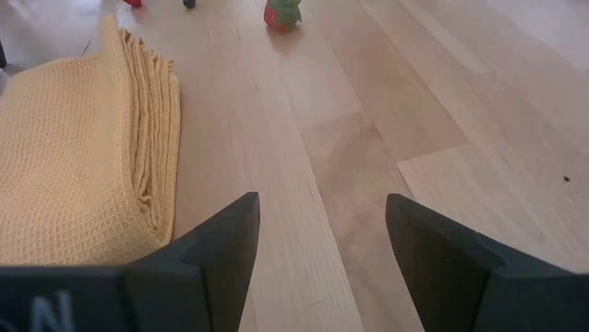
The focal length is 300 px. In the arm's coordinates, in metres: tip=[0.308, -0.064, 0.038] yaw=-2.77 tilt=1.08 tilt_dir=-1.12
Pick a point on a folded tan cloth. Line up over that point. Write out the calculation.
Folded tan cloth: pixel (79, 158)
Spot straight below the gripper: (333, 271)
Gap right in the image ≈ -0.149 m
Gap up in the image ≈ 0.064 m
Image right, in the arm's axes = (cos(yaw), sin(yaw)) = (cos(-2.77), sin(-2.77)) = (-0.932, -0.363)
Image up, in the arm's axes = (-sin(yaw), cos(yaw)) = (0.363, -0.932)
Move = gap right × image right + gap up × image up = -0.149 × (-0.932, -0.363) + 0.064 × (0.363, -0.932) = (0.162, -0.006) m
New position = tip + move = (0.308, -0.064) + (0.162, -0.006) = (0.470, -0.070) m
Length of the move = √(0.162² + (-0.006)²) = 0.162 m
Already lined up (within 0.02 m)? 0.162 ≥ 0.02, so no
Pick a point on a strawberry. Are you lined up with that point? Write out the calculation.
Strawberry: pixel (282, 14)
Spot straight below the gripper: (333, 271)
Gap right in the image ≈ -0.026 m
Gap up in the image ≈ 0.220 m
Image right, in the arm's axes = (cos(yaw), sin(yaw)) = (cos(-2.77), sin(-2.77)) = (-0.932, -0.363)
Image up, in the arm's axes = (-sin(yaw), cos(yaw)) = (0.363, -0.932)
Move = gap right × image right + gap up × image up = -0.026 × (-0.932, -0.363) + 0.220 × (0.363, -0.932) = (0.104, -0.196) m
New position = tip + move = (0.308, -0.064) + (0.104, -0.196) = (0.412, -0.260) m
Length of the move = √(0.104² + (-0.196)²) = 0.222 m
Lined up (within 0.02 m)? 0.222 ≥ 0.02, so no
